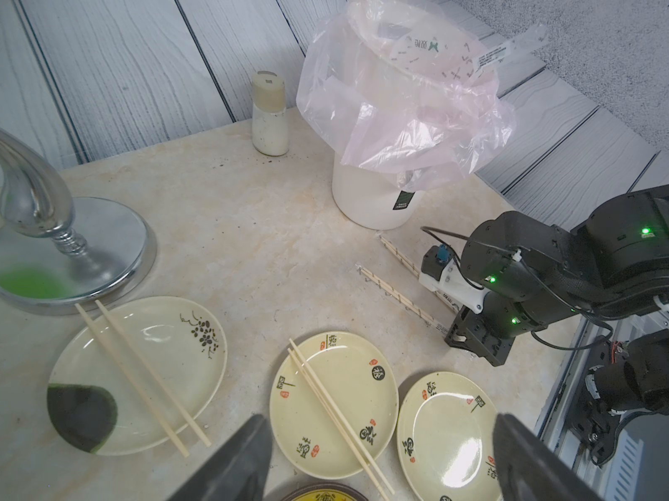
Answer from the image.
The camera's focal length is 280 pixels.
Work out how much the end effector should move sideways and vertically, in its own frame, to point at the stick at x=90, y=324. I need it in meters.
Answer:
Left by 0.299 m, then down by 0.096 m.
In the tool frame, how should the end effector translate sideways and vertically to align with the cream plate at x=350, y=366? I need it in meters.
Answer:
Left by 0.032 m, then down by 0.182 m.
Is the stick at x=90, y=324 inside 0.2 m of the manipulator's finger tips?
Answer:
No.
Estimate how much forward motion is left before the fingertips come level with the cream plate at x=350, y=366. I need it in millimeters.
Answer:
204 mm.
